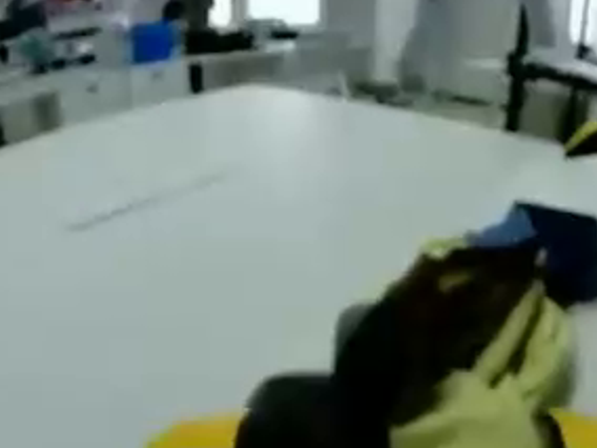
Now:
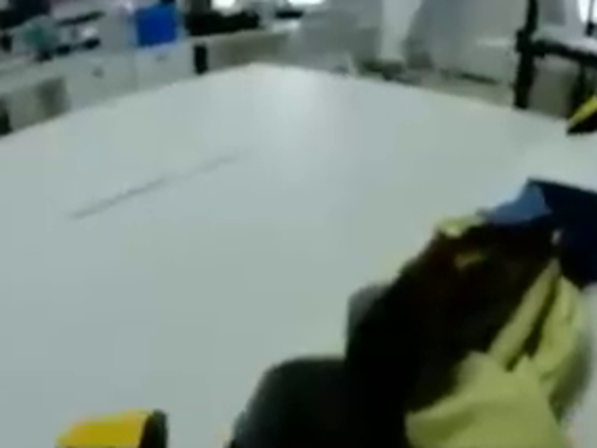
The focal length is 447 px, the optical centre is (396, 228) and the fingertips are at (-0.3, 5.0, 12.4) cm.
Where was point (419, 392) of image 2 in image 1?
[403, 407]
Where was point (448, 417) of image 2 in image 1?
[432, 431]
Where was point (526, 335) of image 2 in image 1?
[510, 353]
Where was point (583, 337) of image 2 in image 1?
[566, 355]
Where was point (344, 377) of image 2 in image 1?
[332, 392]
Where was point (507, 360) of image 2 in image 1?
[491, 378]
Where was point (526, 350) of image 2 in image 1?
[510, 368]
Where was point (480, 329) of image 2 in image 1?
[464, 348]
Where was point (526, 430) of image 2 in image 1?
[508, 444]
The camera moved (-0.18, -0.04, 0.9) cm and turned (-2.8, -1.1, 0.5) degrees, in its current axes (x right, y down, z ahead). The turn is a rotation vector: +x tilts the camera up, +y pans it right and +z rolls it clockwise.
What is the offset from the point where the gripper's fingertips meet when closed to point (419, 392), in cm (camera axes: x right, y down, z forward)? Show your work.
In image 1: (403, 407)
Lens distortion: too large to triangulate
Depth ≈ 18.5 cm
Right of the camera ≈ 1.0 cm
Down from the camera ≈ 7.1 cm
Offset = (right, down, depth) − fingertips = (1.0, 7.1, 18.5) − (-0.3, 5.0, 12.4) = (1.3, 2.1, 6.1) cm
Between the fingers? no
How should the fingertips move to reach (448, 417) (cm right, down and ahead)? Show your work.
In image 1: (432, 431)
Lens distortion: too large to triangulate
Depth ≈ 17.2 cm
Right of the camera ≈ 2.2 cm
Down from the camera ≈ 7.8 cm
Offset = (right, down, depth) − fingertips = (2.2, 7.8, 17.2) − (-0.3, 5.0, 12.4) = (2.5, 2.8, 4.8) cm
Between the fingers? no
